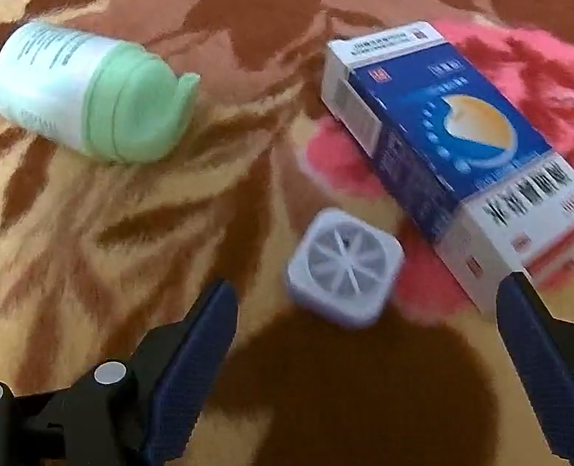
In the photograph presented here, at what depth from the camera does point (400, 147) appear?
0.148 metres

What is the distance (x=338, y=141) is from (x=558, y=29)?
0.188 m

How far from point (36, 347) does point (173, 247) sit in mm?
61

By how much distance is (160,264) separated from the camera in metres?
0.151

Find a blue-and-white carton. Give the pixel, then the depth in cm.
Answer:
(459,161), 13.8 cm

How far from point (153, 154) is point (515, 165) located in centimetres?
13.0

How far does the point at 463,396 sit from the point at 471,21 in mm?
212

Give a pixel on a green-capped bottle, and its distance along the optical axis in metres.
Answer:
[94,94], 0.146 metres

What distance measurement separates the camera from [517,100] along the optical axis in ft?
0.636

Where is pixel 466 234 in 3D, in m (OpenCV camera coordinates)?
(0.056, 0.001, 0.134)

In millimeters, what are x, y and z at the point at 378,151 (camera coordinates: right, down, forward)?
(34, -30, 162)

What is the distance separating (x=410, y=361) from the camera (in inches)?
5.43

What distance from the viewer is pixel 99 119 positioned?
0.490 feet

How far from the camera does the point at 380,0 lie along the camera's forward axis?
24.1 centimetres

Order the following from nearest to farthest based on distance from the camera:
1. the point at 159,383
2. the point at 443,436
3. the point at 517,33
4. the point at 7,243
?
the point at 159,383 < the point at 443,436 < the point at 7,243 < the point at 517,33

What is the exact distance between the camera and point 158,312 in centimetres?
14.1

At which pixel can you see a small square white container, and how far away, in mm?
(346,276), 135 mm

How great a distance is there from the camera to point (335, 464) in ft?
0.403

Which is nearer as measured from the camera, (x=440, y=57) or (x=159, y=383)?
(x=159, y=383)

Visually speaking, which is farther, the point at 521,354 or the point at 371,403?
the point at 371,403
